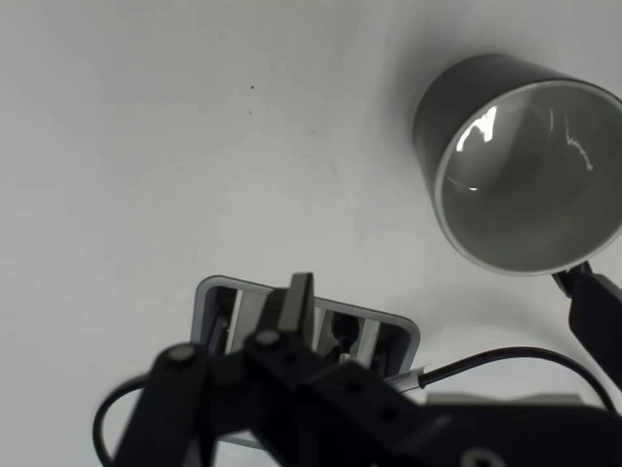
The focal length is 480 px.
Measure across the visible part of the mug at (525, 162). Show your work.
Actual span: about 8.1 cm
Edge pixels: (489, 268), (557, 72)
Span in the image = sqrt((557 - 489)^2 + (268 - 72)^2) = 207 px
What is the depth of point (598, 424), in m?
0.091
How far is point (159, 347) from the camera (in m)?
0.350
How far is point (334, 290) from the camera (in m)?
0.322
